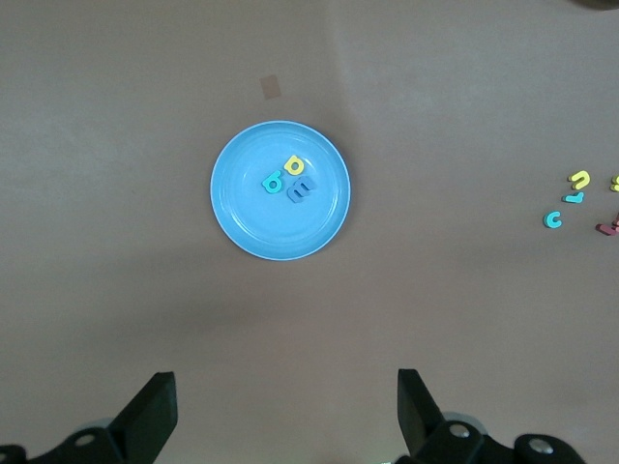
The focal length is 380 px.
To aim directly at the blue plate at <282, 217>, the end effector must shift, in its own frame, up.
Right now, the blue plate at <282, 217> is 40.6 centimeters from the gripper tips.
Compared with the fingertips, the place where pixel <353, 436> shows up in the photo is lower.
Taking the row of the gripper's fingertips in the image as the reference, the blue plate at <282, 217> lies above it.
